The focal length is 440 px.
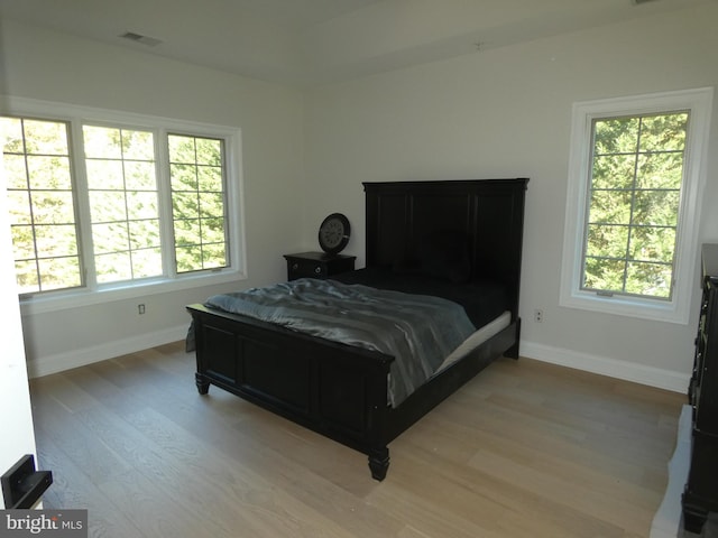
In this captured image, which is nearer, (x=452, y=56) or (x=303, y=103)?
(x=452, y=56)

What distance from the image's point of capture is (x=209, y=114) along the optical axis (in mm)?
4410

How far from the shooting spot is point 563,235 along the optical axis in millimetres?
3676

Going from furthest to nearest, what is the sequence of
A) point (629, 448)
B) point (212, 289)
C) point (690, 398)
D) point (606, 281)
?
point (212, 289) → point (606, 281) → point (690, 398) → point (629, 448)

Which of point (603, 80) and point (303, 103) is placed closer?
point (603, 80)

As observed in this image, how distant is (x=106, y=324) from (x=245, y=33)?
2904mm

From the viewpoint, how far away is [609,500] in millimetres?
2127

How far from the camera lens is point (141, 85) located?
390cm

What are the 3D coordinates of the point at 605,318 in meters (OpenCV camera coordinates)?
(1.99, 0.40, 3.56)

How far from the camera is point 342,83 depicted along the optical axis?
194 inches

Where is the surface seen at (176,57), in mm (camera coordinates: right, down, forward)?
(-1655, -1920, 4008)

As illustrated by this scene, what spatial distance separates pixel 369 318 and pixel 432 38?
2.48m

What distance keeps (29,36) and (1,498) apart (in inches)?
150

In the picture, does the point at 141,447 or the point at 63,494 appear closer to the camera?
the point at 63,494

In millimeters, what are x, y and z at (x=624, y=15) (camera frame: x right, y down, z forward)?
(1872, -1793, 3115)

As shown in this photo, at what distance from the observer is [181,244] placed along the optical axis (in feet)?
14.6

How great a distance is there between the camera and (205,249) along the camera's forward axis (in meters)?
4.68

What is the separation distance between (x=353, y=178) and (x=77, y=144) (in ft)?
8.65

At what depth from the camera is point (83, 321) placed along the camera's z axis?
3752 millimetres

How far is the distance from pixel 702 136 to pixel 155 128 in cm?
439

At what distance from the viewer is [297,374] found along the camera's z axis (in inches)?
102

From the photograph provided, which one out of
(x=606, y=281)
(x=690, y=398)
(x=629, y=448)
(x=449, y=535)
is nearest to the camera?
(x=449, y=535)

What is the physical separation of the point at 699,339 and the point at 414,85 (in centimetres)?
317
